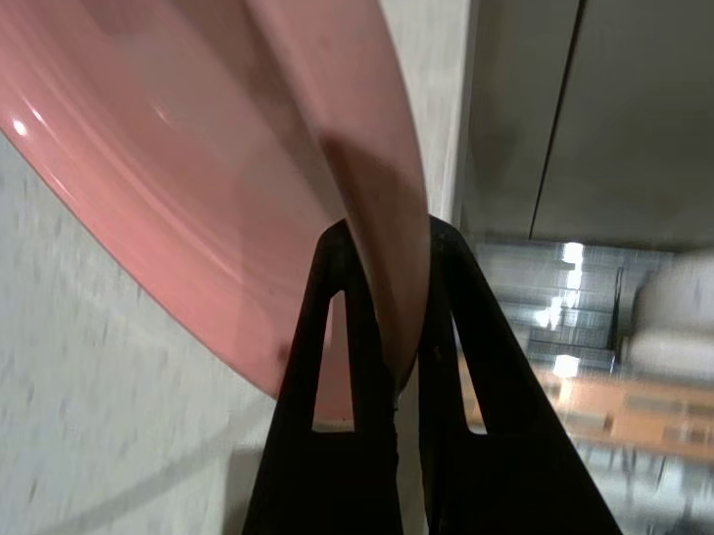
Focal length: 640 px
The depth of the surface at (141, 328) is 0.229 m.
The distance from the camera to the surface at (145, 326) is 0.228 m.
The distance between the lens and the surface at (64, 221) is 0.241 m.
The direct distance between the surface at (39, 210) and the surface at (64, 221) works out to 0.012 m.
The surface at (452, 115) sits 0.219 m from the camera.
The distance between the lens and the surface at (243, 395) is 0.218 m.
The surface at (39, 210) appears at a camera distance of 0.243 m.
